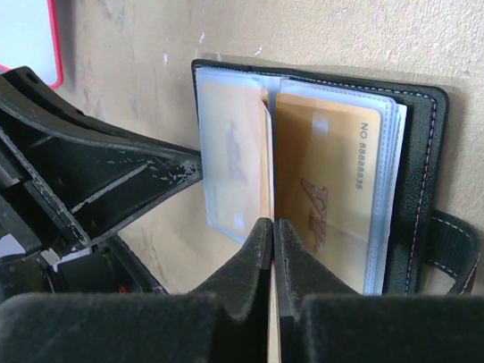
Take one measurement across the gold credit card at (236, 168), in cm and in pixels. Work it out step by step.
Physical span ≈ 8.8 cm
Edges: (234, 84), (239, 239)
Span in the image = √((239 - 234)² + (239 - 84)²) = 155 px
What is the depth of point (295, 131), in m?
0.167
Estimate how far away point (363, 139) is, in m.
0.139
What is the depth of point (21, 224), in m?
0.197
